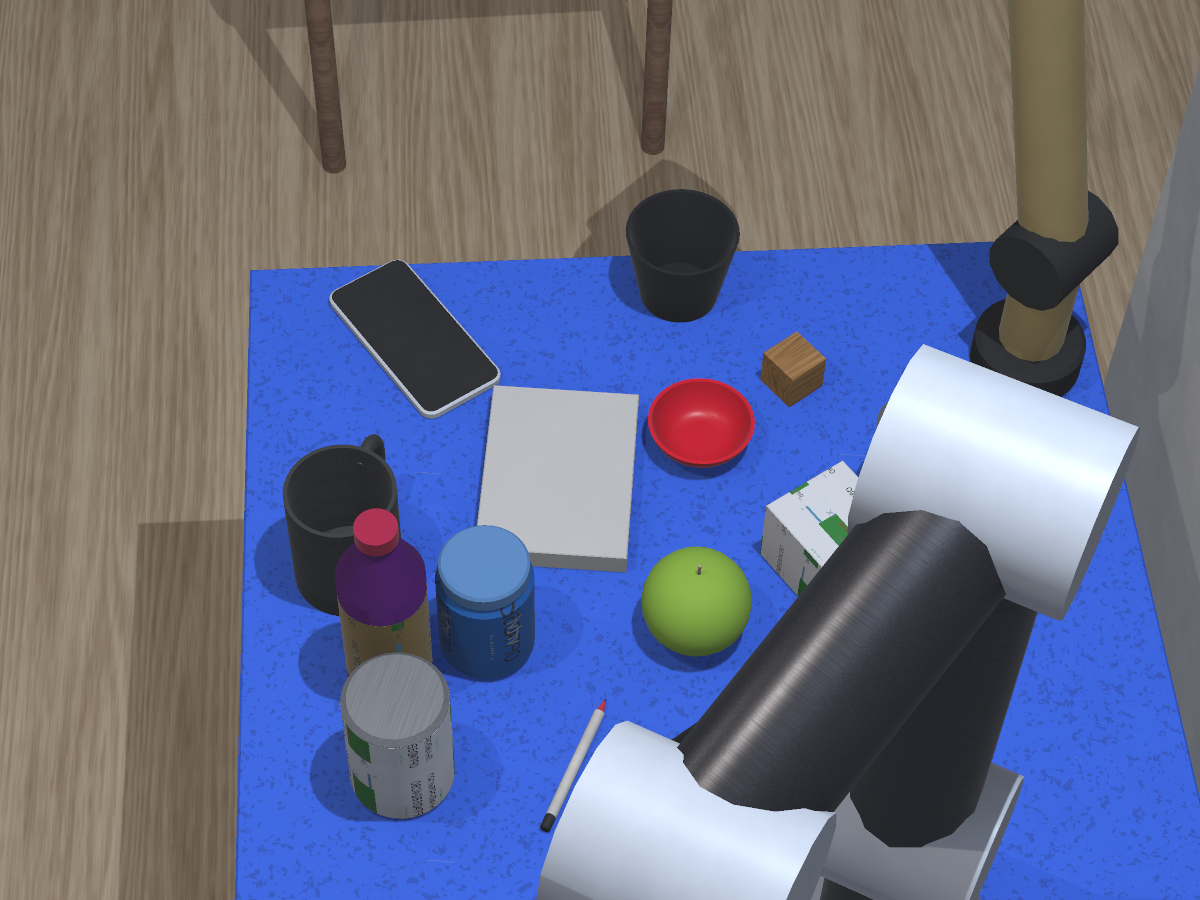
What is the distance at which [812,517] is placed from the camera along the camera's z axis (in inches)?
70.66

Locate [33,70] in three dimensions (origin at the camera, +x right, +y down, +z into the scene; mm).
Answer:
(-691, -463, 2984)

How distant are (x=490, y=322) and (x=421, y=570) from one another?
1.174 feet

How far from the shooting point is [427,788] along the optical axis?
168.9cm

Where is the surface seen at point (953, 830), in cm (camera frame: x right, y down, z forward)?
(21.2, 22.9, 147.0)

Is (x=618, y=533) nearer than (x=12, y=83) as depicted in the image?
Yes

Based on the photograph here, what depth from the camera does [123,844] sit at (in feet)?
7.790

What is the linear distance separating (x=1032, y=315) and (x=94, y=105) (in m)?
1.460

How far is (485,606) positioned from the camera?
1704 mm

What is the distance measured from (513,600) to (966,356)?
1.556 feet

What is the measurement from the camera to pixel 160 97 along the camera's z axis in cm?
296.1

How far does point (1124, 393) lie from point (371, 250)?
99.9 centimetres

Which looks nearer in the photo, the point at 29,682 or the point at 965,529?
the point at 965,529

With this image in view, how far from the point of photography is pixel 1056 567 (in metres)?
1.199

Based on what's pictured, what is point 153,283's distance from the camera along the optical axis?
9.152 ft

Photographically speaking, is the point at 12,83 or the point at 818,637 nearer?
the point at 818,637

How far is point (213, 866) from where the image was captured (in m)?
2.362
